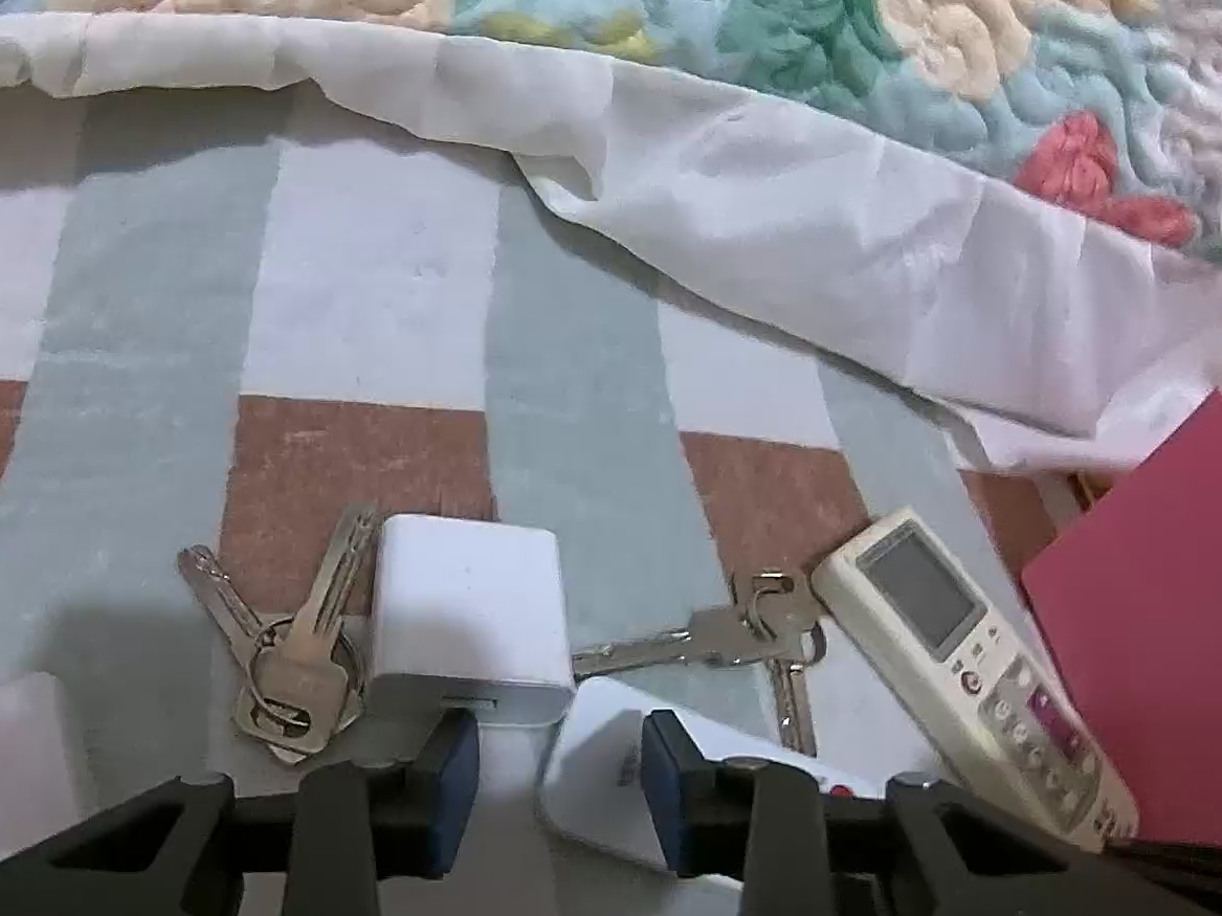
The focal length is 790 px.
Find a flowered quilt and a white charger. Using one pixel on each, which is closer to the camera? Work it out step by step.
Flowered quilt: at (948, 48), depth ≈ 19.9 cm
White charger: at (470, 601), depth ≈ 16.6 cm
Comparison: 16.6 < 19.9
Closer to the camera: white charger
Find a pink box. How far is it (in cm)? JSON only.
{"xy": [1209, 610], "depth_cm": 18.3}
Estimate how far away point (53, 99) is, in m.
0.16
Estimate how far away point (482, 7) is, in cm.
17.8
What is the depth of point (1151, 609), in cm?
20.5
